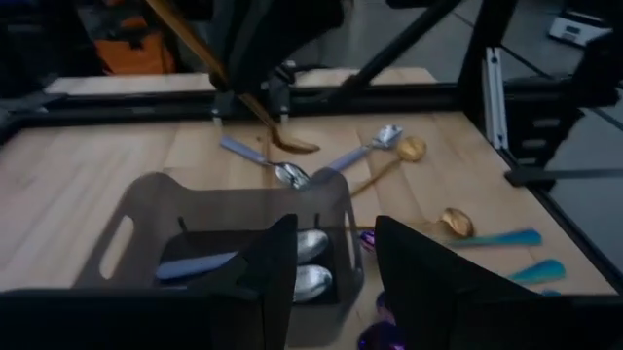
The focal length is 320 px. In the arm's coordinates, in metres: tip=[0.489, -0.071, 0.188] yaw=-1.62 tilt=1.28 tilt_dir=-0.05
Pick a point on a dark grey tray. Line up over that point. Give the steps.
Dark grey tray: pixel (146, 214)
Where the gripper would land: below the picture
Error right in the picture ~ -0.166 m
Error up in the picture ~ 0.138 m
Picture right, in the arm's axes = (cos(yaw), sin(yaw)) = (cos(-1.62), sin(-1.62)) = (-0.049, -0.999)
Picture up, in the arm's axes = (-sin(yaw), cos(yaw)) = (0.999, -0.049)
Move = error right * picture right + error up * picture up = -0.166 * (-0.049, -0.999) + 0.138 * (0.999, -0.049) = (0.146, 0.159) m
New position = tip + move = (0.489, -0.071) + (0.146, 0.159) = (0.635, 0.088) m
Distance to move = sqrt(0.146**2 + 0.159**2) = 0.216 m
Lined up already (within 0.02 m)? 0.216 >= 0.02, so no
